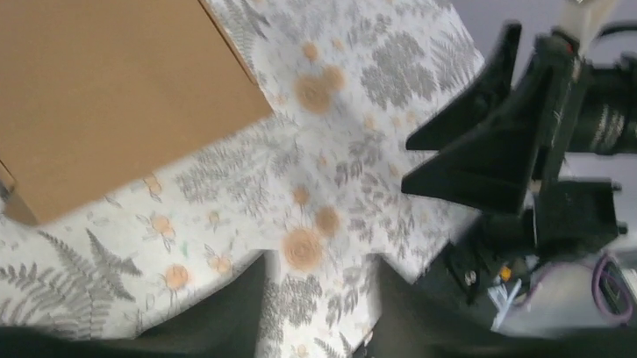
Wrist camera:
Q1. Identify whether the floral cloth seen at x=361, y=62 is left or right of the gripper in the image.
A1. Right.

Q2. how far left-right is the box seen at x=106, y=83 relative to the hand
Use centimetres. No need to be exact.
A2. Left 16cm.

Q3. if the hand moves 10cm straight ahead, does it still fall short of the box
Return a boolean.
A3. True

